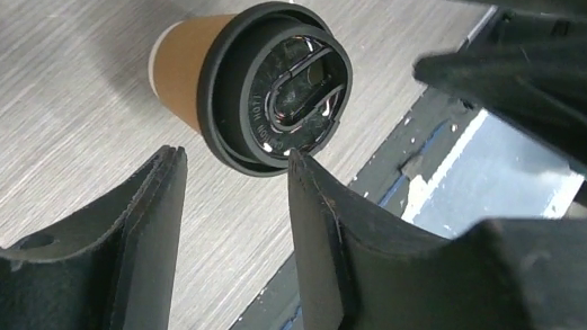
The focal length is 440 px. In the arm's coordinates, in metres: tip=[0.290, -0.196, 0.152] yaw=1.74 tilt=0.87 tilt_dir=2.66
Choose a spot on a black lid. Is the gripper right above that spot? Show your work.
Black lid: at (274, 86)
Where the gripper would land: (97, 88)
Offset right in the picture ≈ 0.050 m
Offset up in the picture ≈ 0.012 m
Picture right, in the arm's axes = (cos(yaw), sin(yaw)) = (cos(1.74), sin(1.74)) = (-0.168, 0.986)
Picture up, in the arm's axes = (-sin(yaw), cos(yaw)) = (-0.986, -0.168)
Move = offset right * picture right + offset up * picture up = 0.050 * (-0.168, 0.986) + 0.012 * (-0.986, -0.168) = (-0.020, 0.047) m
New position = tip + move = (0.290, -0.196) + (-0.020, 0.047) = (0.270, -0.149) m
Distance to move = sqrt((-0.020)^2 + 0.047^2) = 0.051 m
Lined up (within 0.02 m)? 0.051 >= 0.02, so no
